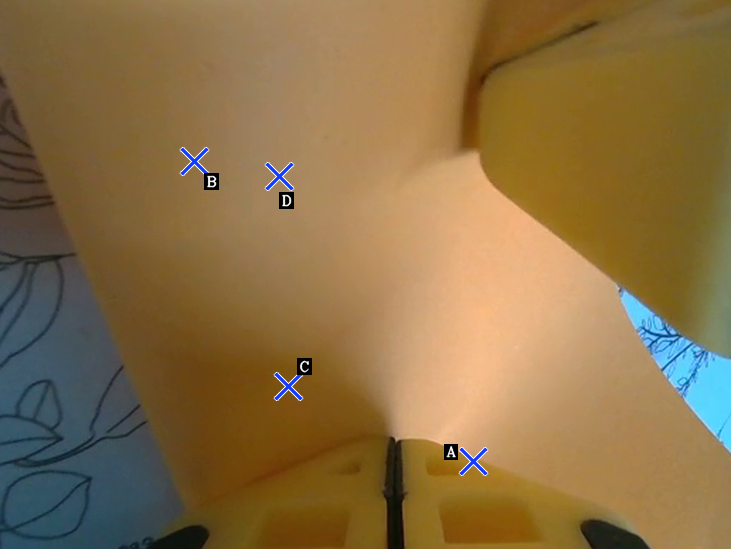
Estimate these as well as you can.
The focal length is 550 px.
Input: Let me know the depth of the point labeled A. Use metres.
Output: Close to 0.079 m.
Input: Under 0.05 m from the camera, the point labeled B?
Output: no
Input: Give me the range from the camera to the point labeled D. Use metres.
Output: Roughly 0.075 m from the viewpoint.
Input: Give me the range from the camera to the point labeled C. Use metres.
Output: The camera is 0.083 m from the point labeled C.
